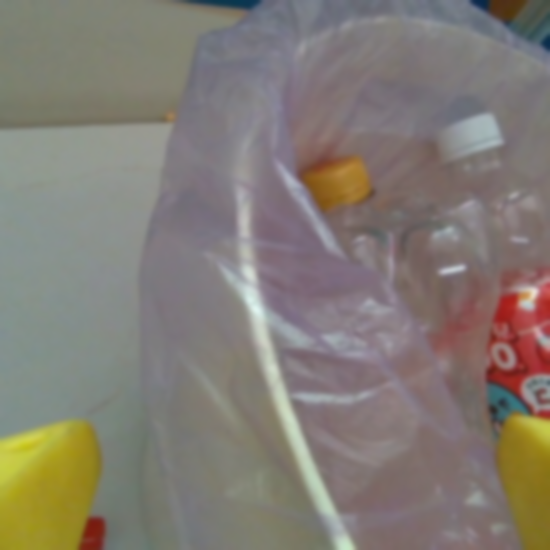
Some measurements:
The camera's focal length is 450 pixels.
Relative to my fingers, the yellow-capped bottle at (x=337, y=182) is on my right.
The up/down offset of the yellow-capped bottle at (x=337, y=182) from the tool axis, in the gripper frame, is 0.8 inches up.
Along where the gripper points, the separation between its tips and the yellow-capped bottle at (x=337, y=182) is 5.2 inches.
